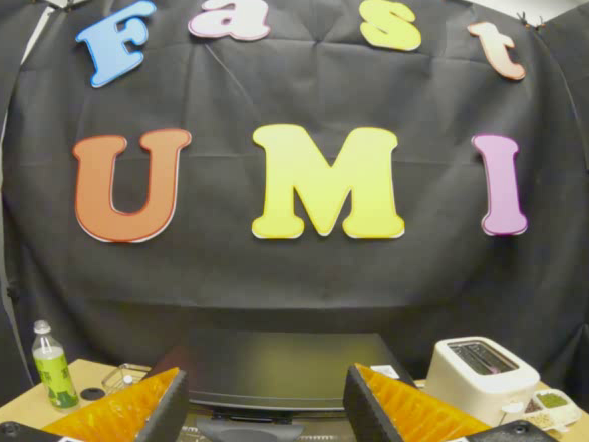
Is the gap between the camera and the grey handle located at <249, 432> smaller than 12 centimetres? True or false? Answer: false
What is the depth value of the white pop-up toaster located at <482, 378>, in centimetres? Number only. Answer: 33.5
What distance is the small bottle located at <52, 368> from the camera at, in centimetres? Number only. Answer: 36.8
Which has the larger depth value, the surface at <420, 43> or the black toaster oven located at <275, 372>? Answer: surface at <420, 43>
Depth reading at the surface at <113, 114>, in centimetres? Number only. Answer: 73.2
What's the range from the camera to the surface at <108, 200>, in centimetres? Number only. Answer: 68.6
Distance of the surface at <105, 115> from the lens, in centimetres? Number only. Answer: 73.0
